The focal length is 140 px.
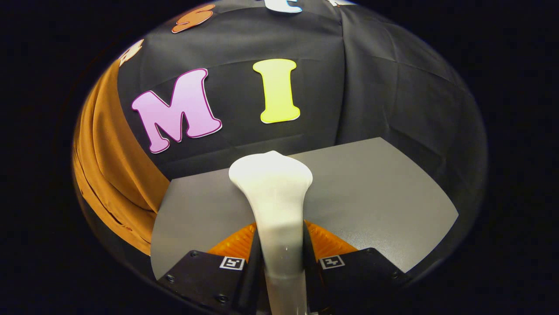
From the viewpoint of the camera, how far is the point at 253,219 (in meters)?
0.169

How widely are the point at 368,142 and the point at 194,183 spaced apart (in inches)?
15.10

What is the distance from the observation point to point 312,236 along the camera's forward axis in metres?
0.109

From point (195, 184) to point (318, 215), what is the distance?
8.73 inches

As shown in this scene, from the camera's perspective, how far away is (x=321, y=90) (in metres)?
0.600

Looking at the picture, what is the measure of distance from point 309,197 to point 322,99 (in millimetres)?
638

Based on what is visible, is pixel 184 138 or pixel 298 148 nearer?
pixel 184 138

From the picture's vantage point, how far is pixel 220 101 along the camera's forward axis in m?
0.462

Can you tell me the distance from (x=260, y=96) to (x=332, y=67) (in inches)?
16.17

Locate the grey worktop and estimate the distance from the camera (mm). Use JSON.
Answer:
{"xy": [371, 197], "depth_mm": 174}

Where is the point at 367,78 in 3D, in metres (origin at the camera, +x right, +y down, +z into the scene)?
(0.416, -0.474, 0.487)

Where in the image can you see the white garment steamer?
(274,205)

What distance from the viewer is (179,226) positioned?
0.157m

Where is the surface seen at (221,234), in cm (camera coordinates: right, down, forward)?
(-7.9, 10.5, 15.2)

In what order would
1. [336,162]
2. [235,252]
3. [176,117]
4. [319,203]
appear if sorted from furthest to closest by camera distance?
[176,117]
[336,162]
[319,203]
[235,252]

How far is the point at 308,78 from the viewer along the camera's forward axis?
0.538 m

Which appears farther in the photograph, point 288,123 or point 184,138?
point 288,123

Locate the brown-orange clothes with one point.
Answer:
(109,175)

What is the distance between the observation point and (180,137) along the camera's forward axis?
458 mm

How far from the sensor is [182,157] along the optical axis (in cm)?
51.2
